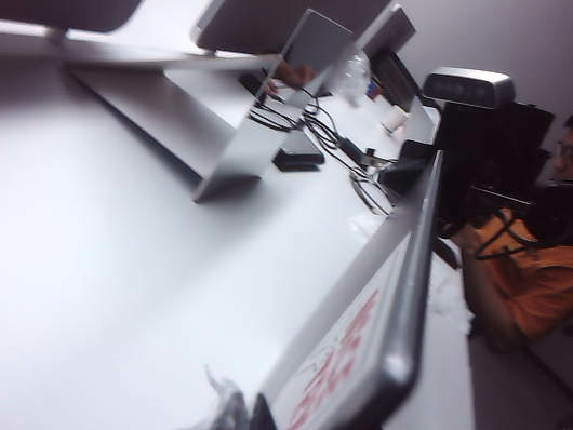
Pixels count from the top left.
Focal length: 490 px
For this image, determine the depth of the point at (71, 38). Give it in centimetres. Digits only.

61.7

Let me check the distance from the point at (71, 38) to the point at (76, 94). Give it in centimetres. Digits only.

13.1

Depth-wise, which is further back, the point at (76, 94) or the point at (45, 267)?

point at (76, 94)

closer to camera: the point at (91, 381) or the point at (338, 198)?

point at (91, 381)

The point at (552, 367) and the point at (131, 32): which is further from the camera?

point at (552, 367)

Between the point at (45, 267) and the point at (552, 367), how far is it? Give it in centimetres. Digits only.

286.1

